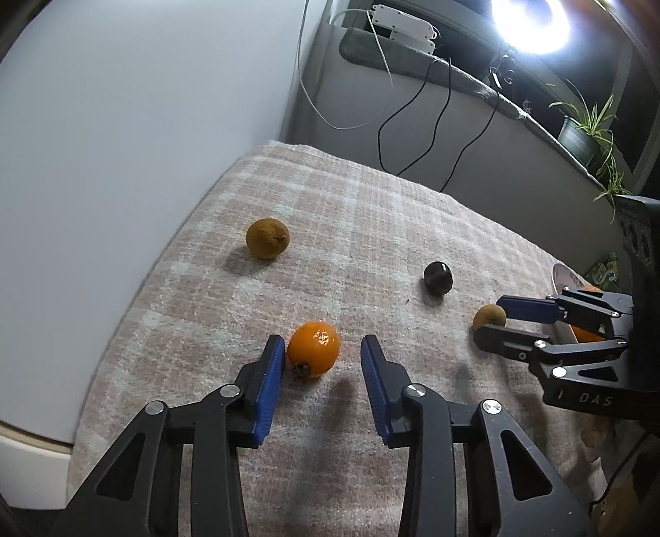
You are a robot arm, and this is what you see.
The real-world distance between the point at (379,195) and the checked cloth @ (370,215) is approximately 1.7 inches.
The front-to-back separation from the point at (317,225) back to the point at (391,152) is 12.3 inches.
The actual distance between the point at (317,225) and the point at (391,152) is close to 16.0 inches.
The distance between the lens and the checked cloth @ (370,215) is 8.8 inches.
In terms of distance to the camera, between the point at (170,344) and the point at (337,289) the larger belongs to the point at (337,289).
Comparing the point at (110,366) with the point at (379,195), the nearer to the camera is the point at (110,366).
Relative to the camera, the point at (232,213) sits at a depth of 7.2 inches.
